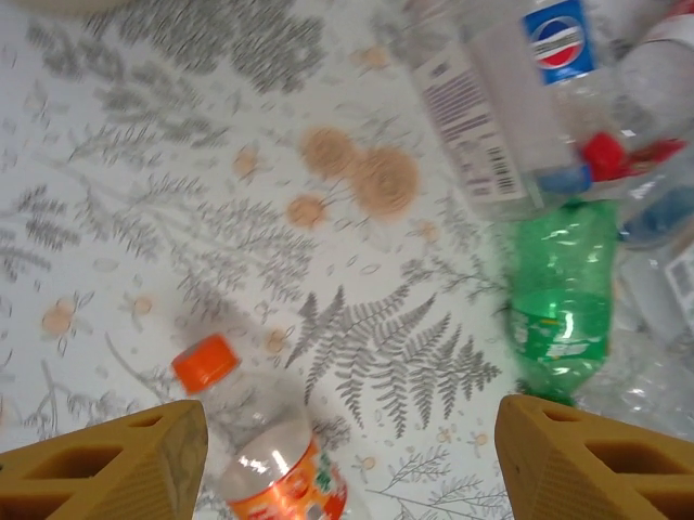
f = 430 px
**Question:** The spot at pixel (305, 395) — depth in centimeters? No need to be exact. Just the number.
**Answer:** 27

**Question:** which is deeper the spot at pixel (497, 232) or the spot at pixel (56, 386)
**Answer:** spot at pixel (497, 232)

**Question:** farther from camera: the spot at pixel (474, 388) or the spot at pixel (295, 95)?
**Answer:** spot at pixel (474, 388)

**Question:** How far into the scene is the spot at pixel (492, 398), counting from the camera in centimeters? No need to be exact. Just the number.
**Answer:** 31

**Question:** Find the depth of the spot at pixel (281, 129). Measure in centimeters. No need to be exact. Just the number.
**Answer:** 25

